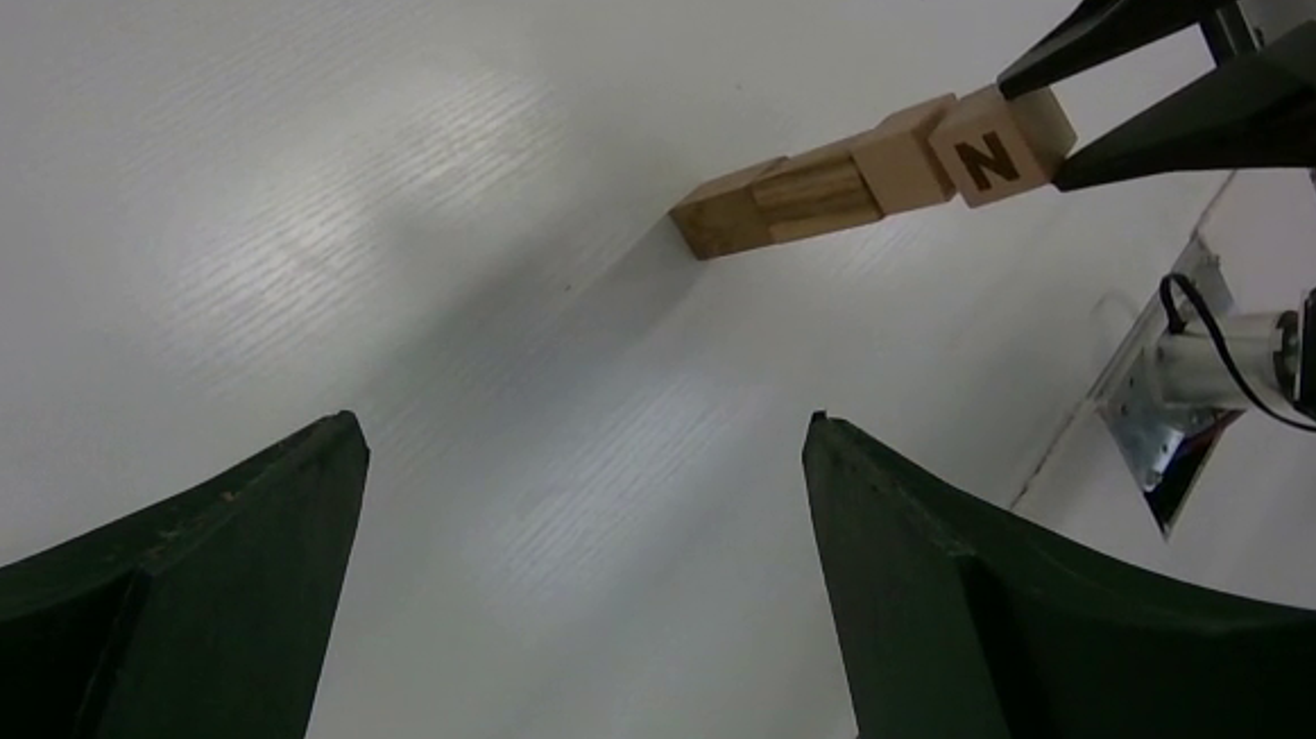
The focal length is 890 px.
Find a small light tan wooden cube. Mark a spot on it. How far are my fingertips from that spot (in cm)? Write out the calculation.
Where the fingertips would meet: pixel (579, 440), depth ≈ 14.9 cm
Small light tan wooden cube: pixel (1002, 148), depth ≈ 28.0 cm
Forward = object depth − fingertip depth = 28.0 − 14.9 = 13.1 cm
Right of the fingertips ≈ 12.8 cm
Down from the fingertips ≈ -7.6 cm
Straight-line distance = √(forward² + right² + down²) = √(13.1² + 12.8² + (-7.6)²) = 19.8 cm
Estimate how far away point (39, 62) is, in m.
0.30
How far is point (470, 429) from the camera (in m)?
0.37
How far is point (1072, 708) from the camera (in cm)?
6.3
